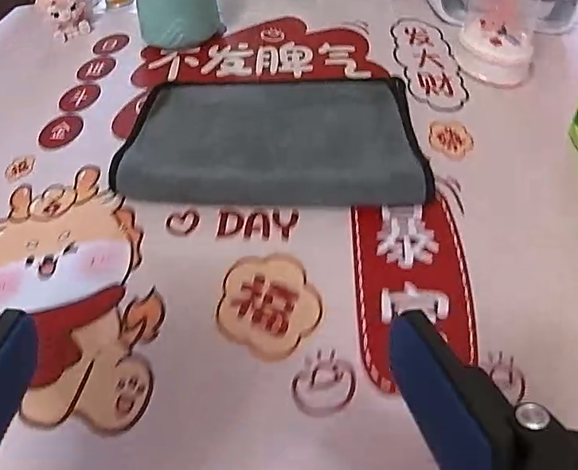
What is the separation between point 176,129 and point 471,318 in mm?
342

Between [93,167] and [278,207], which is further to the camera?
[93,167]

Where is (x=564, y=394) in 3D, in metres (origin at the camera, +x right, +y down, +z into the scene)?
(0.215, 0.126, 0.319)

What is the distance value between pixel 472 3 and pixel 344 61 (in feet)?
0.607

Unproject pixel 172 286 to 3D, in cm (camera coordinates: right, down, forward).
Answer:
(-9.4, 4.3, 38.8)

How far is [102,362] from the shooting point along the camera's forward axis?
344mm

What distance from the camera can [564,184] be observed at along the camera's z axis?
1.474 ft

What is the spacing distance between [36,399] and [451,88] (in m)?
0.543

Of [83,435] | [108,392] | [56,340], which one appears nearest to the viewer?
[83,435]

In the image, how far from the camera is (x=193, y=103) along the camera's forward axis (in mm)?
520

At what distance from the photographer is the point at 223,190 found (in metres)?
0.434

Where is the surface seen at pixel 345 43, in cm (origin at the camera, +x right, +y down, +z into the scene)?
(8.3, -25.5, 62.1)

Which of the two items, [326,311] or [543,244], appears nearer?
[326,311]

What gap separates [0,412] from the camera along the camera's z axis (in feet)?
0.282

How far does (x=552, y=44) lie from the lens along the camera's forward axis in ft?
2.050

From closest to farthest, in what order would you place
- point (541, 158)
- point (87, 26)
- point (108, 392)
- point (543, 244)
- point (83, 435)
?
point (83, 435), point (108, 392), point (543, 244), point (541, 158), point (87, 26)

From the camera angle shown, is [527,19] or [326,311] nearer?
[326,311]

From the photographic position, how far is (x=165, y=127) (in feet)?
1.617

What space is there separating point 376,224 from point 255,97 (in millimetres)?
207

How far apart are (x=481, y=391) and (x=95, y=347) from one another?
0.325 meters

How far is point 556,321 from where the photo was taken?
1.172 ft

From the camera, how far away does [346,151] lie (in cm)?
45.9

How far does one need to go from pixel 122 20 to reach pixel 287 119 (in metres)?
0.397
